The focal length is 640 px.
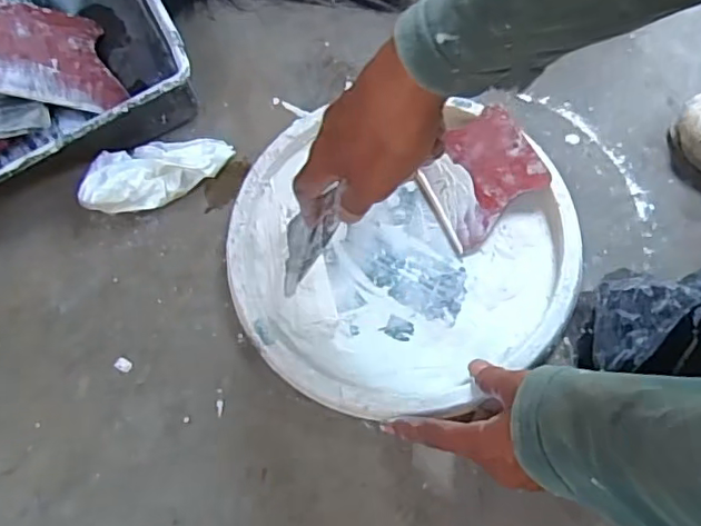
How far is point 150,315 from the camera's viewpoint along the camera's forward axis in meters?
0.554

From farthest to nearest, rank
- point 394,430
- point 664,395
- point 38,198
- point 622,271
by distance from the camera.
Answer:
1. point 38,198
2. point 622,271
3. point 394,430
4. point 664,395

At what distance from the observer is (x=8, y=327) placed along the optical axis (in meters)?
0.558

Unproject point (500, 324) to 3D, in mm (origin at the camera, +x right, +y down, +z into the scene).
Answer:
(125, 51, 532)

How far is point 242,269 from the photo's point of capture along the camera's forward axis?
548 millimetres

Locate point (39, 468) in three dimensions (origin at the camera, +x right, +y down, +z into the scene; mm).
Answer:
(-247, 163, 512)

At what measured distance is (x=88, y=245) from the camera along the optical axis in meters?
0.581

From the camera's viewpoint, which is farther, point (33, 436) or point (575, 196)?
point (575, 196)

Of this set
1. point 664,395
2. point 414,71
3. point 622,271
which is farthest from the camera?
point 622,271

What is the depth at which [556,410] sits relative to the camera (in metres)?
0.403

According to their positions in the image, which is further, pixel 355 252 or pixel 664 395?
pixel 355 252

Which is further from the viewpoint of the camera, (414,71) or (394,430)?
(394,430)

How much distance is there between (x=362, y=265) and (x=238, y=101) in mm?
214

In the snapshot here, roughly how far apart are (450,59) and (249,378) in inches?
12.67

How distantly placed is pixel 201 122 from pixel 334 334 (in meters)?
0.249

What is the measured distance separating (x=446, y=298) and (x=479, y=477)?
0.145 meters

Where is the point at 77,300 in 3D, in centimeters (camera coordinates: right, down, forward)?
(-23.9, 3.3, 56.4)

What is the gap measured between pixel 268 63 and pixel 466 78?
0.367 meters

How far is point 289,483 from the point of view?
1.645ft

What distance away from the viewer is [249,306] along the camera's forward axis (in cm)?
53.3

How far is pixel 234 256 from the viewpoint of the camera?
1.806 ft

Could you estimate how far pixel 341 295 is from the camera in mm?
551

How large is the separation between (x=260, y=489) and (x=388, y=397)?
0.123 meters
